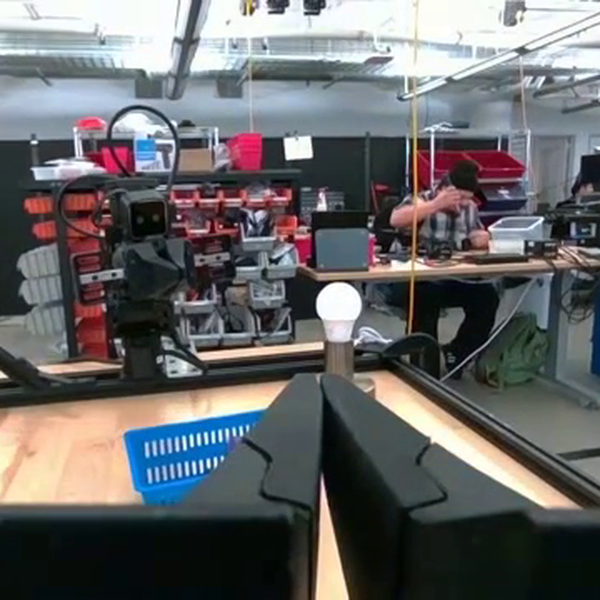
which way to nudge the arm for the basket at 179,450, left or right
left

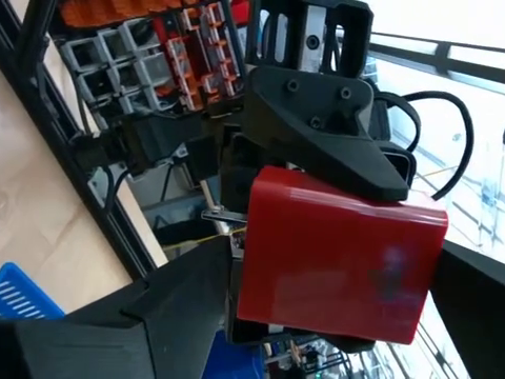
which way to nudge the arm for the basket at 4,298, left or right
left

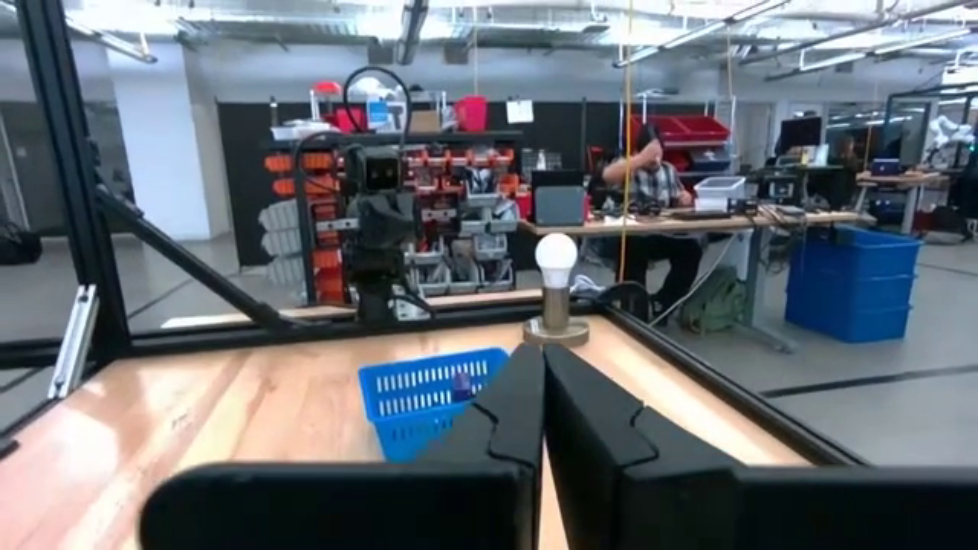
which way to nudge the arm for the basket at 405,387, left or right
left

